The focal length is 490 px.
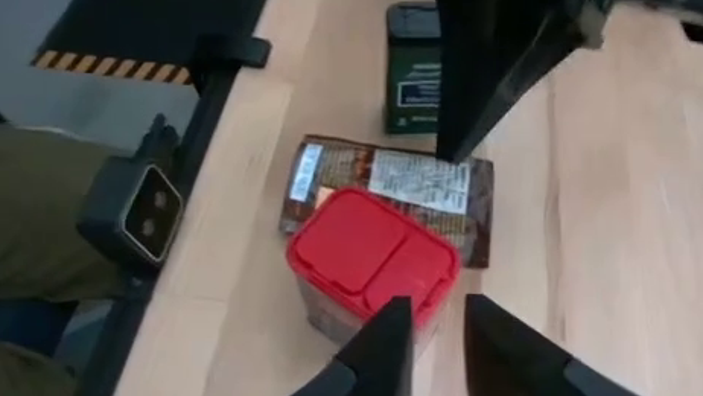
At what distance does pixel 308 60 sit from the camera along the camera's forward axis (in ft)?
1.24

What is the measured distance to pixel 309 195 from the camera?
0.29 meters

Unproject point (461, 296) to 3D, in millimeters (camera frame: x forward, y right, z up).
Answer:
(272, 63, -56)

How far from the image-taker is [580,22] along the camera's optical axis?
0.17 metres

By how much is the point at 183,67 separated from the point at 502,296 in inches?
57.23

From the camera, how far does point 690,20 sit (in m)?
0.16

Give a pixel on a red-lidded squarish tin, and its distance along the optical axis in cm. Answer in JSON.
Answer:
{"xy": [370, 262], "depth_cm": 19.9}

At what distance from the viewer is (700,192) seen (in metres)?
0.30

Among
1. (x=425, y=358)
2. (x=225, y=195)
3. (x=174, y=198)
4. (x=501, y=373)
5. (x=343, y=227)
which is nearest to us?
(x=501, y=373)

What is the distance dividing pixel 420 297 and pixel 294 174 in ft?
0.43

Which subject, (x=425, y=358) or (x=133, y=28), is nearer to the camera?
(x=425, y=358)

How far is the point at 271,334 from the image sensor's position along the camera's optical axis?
0.875 ft

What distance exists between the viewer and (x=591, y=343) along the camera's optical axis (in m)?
0.25

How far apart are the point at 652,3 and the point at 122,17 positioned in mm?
1793

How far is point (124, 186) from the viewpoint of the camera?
26.0 cm

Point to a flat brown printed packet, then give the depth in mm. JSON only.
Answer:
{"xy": [390, 180], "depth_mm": 302}

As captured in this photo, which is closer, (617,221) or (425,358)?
(425,358)

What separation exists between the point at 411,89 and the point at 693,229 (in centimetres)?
19.5

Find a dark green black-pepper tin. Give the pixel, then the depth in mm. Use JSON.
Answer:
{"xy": [417, 89], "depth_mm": 300}

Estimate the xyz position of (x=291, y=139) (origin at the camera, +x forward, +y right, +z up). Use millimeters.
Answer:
(338, -39, 39)
